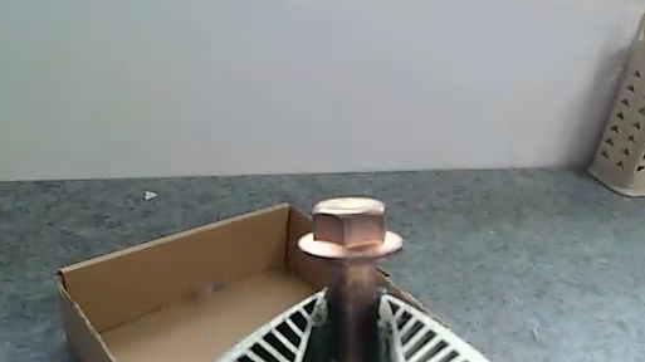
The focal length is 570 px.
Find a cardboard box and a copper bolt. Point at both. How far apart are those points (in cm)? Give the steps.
Cardboard box: pixel (166, 303), depth ~ 35.9 cm
Copper bolt: pixel (351, 236), depth ~ 11.2 cm
Difference across the image ~ 13.4 cm
Depth difference = 35.9 - 11.2 = 24.7 cm
Total distance = sqrt(difference across the image**2 + depth difference**2) = sqrt(13.4**2 + 24.7**2) = 28.1 cm
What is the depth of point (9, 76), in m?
0.409
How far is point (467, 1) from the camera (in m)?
0.512
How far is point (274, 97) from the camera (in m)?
0.494
